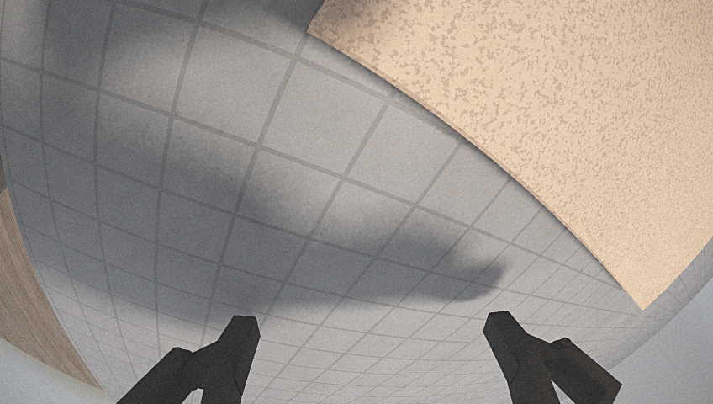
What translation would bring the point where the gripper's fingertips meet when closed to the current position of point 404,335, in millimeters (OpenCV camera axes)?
(15, 15, 28)

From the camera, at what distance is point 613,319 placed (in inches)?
7.75

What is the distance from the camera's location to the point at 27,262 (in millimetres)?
1024

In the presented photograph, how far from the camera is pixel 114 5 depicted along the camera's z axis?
0.041 m

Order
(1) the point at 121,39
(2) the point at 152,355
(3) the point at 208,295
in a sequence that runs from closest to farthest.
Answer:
(1) the point at 121,39 → (3) the point at 208,295 → (2) the point at 152,355

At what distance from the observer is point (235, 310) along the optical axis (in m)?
0.105

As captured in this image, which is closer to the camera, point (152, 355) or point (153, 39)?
point (153, 39)

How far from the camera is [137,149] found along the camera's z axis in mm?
63

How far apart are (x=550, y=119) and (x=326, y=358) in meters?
0.140

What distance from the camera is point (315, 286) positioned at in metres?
0.100

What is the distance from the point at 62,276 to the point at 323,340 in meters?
0.124

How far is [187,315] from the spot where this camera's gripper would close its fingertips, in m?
0.076

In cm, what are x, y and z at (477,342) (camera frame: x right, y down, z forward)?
(6.8, 7.9, 15.1)

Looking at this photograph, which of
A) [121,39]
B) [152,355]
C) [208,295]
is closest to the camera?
[121,39]

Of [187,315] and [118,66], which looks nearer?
[118,66]

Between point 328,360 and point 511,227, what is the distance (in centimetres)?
10.7

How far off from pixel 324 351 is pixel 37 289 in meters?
2.398

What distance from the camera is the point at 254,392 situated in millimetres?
166

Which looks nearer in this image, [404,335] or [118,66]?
[118,66]

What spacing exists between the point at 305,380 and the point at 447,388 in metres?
0.120

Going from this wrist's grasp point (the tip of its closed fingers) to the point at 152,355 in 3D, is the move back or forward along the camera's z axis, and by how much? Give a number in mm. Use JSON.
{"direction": "forward", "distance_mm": 28}

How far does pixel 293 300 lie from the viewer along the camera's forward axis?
0.342 feet

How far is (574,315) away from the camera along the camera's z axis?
160 mm

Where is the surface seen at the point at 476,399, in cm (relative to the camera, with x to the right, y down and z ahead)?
(12.4, 20.3, 25.3)

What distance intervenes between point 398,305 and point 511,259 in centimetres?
4.8

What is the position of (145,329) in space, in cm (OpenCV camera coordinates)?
(-10.0, 6.0, 11.2)
